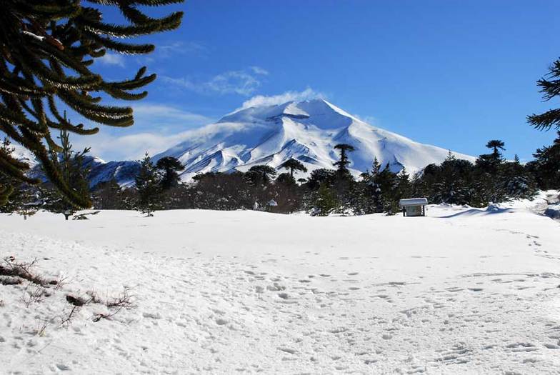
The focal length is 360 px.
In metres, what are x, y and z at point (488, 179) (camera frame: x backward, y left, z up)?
(-47.59, -27.41, 1.03)

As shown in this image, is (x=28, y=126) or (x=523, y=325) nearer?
(x=28, y=126)

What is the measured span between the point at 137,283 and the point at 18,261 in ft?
7.10

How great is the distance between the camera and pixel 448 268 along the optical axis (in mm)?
8531

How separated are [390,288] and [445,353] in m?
3.07

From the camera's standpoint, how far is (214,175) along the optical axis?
57.3 m

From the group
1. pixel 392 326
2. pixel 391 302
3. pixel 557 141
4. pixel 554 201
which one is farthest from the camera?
pixel 554 201

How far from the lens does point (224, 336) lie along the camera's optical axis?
5.31 m

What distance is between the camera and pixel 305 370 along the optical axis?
4.19m

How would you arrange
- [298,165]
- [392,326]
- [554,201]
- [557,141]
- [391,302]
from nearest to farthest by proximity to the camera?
[392,326]
[391,302]
[557,141]
[554,201]
[298,165]

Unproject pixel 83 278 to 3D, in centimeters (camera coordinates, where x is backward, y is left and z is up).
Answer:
(-638, 346, -161)

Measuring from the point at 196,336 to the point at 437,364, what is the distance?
3.20 metres

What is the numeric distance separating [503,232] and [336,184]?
4056cm

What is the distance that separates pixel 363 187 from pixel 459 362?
137ft

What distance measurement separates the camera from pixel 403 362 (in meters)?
4.12

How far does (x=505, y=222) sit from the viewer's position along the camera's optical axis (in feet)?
70.4

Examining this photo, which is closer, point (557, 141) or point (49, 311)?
point (49, 311)

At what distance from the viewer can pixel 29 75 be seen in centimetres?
378

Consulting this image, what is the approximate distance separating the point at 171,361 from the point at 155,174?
28775mm

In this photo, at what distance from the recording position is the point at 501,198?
4616cm

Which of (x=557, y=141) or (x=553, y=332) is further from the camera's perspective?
(x=557, y=141)

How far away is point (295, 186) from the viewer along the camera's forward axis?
5816cm

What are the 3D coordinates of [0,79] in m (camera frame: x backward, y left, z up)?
(-3.45, 2.66, 1.02)
